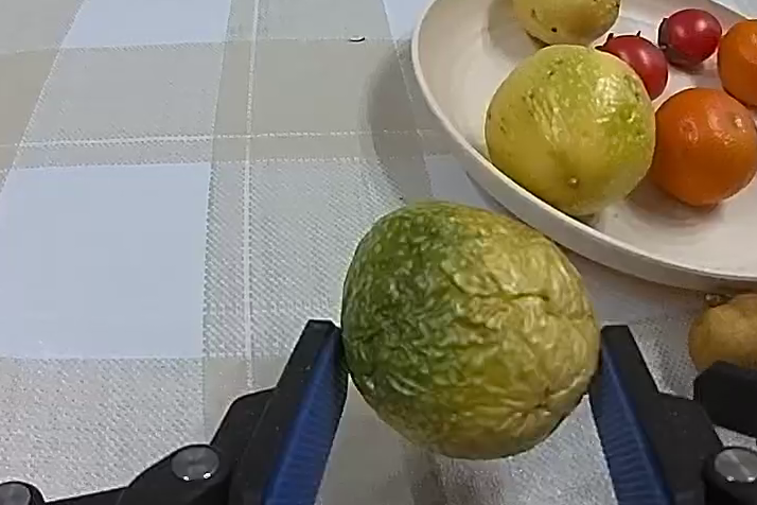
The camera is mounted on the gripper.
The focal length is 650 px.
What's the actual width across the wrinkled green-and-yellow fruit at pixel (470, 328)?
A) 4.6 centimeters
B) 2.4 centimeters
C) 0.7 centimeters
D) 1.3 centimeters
A

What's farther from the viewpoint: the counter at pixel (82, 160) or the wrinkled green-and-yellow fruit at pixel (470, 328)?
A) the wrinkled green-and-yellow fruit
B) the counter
B

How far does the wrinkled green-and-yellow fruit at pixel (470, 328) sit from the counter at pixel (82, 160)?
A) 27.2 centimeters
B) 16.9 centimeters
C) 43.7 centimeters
B

